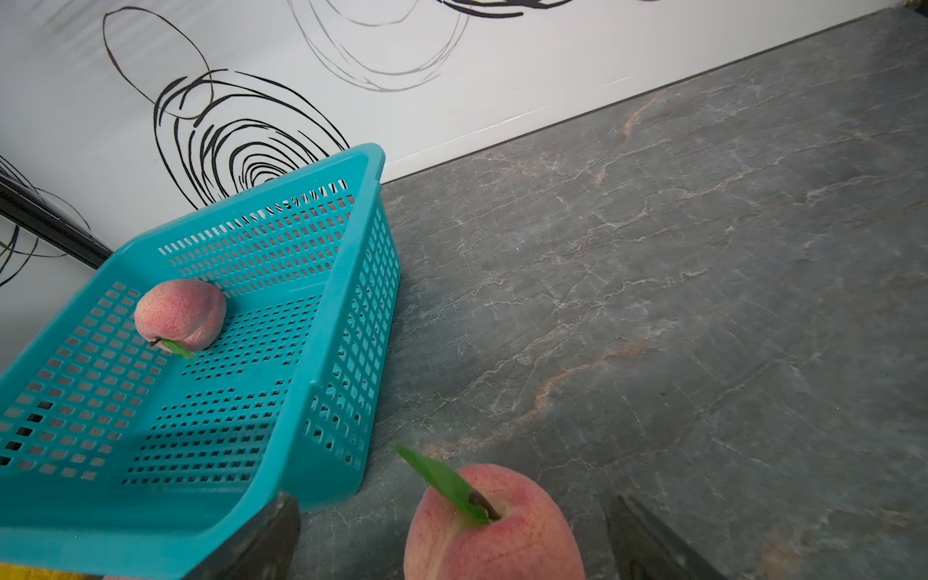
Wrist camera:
Which side should I shove the green leaf at <172, 345> from, left or right, so it slides out of the frame across the more distant side edge?
left

Which way, right or left, should a helper shove the pink peach at <181, 309>, as seen by the camera, so the gap between it and the gripper grows?
left

